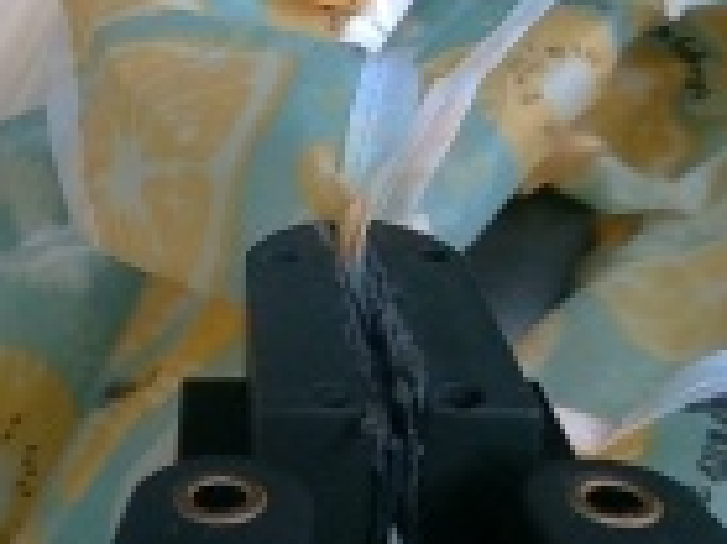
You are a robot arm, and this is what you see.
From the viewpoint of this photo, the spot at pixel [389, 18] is twenty-one centimetres away.
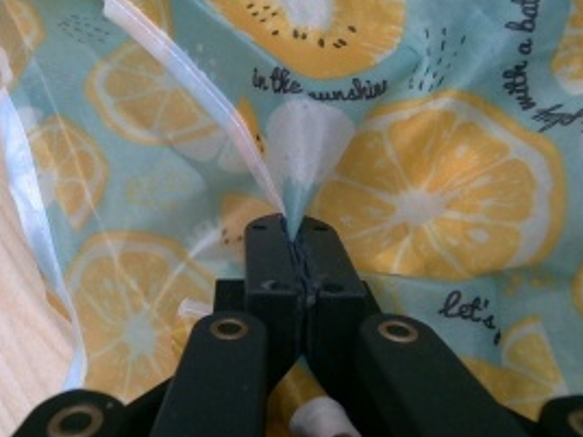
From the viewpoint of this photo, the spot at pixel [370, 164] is twelve centimetres away.
